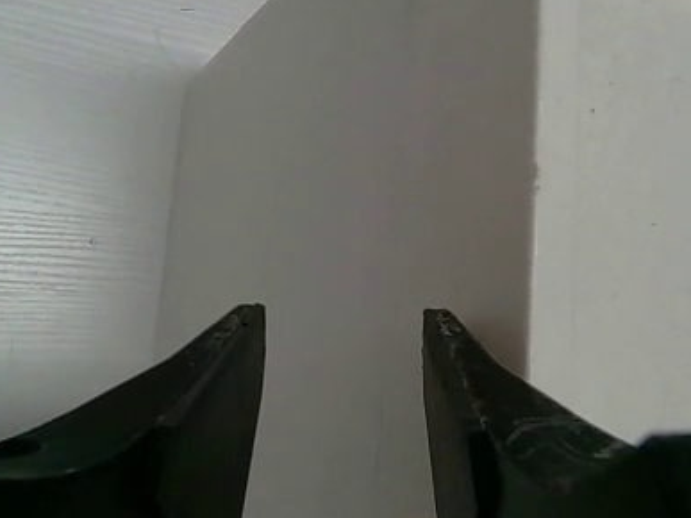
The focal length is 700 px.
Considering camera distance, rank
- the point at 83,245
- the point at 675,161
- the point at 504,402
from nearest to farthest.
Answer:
the point at 504,402, the point at 675,161, the point at 83,245

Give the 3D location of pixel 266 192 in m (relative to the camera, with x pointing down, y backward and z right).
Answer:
(-0.024, -0.257, -0.028)

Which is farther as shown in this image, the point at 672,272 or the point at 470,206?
the point at 672,272

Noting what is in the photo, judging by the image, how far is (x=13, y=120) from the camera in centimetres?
34.9

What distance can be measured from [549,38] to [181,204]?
254 millimetres

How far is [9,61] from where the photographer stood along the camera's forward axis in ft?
1.151

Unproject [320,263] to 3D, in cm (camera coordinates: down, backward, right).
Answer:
(0.1, -20.9, -0.7)

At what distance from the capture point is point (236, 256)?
0.904 feet

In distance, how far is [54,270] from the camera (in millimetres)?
353

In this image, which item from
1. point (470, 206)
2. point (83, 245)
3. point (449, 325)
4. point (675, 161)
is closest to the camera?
point (449, 325)

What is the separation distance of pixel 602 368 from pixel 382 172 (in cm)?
8.0

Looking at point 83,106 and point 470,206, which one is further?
point 83,106

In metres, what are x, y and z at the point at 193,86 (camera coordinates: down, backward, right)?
(-0.093, -0.377, -0.081)

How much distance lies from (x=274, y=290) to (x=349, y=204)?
0.053 m

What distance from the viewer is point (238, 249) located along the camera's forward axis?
0.900 ft

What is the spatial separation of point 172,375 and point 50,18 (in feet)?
1.049

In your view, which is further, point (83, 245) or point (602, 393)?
point (83, 245)

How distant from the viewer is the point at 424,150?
169mm

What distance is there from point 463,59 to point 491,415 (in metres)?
0.098

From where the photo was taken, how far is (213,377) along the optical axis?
0.341 ft

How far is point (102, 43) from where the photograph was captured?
1.225 feet

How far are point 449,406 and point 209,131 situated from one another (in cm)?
26.3

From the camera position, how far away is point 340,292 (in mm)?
196
